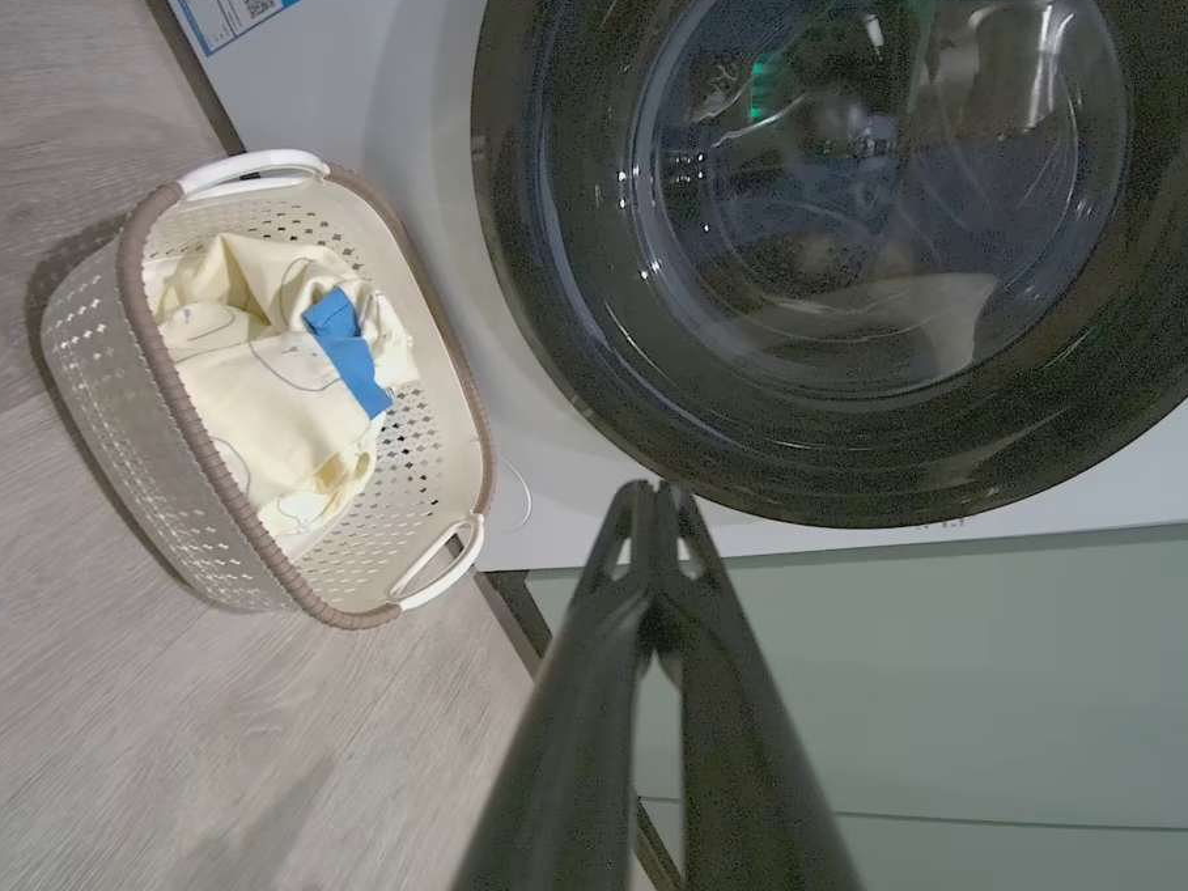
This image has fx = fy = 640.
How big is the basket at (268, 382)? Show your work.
Physical size ≈ 28.8 cm
Edges: (165, 184), (392, 618)
Size in pixels = √((392 − 165)² + (618 − 184)²) = 490 px
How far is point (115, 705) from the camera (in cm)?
39.0
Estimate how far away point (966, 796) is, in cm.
66.1
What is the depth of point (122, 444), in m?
0.36
